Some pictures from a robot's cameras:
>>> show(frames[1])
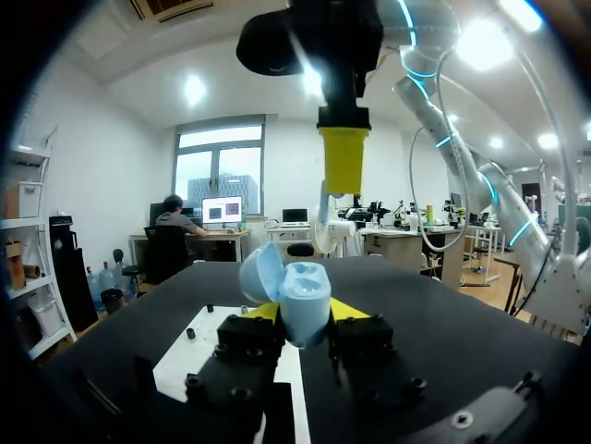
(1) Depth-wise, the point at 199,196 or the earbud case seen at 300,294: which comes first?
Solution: The earbud case seen at 300,294
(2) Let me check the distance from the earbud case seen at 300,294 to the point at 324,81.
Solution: 0.4 feet
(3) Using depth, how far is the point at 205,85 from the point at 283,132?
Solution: 4.6 feet
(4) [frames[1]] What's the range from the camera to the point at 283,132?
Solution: 9.0 feet
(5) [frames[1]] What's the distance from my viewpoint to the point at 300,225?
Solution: 7.3 feet
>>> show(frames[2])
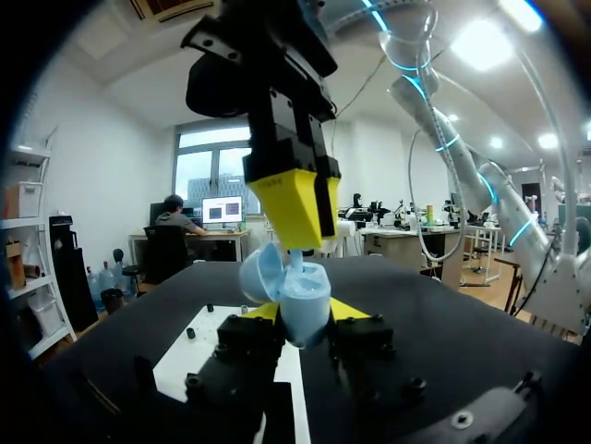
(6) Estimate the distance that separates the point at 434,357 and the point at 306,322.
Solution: 0.6 feet
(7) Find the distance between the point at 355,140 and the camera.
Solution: 9.1 feet
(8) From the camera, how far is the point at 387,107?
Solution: 7.8 feet
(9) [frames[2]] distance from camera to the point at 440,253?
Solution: 4.9 feet
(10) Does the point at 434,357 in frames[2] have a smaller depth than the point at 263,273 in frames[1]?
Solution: Nope
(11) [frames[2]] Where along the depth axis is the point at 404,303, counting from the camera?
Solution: 1.0 feet
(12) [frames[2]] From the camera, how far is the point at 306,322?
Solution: 0.3 feet
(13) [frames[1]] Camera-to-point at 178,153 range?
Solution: 8.8 feet
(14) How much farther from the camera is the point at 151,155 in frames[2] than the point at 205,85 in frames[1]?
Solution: 1.9 feet
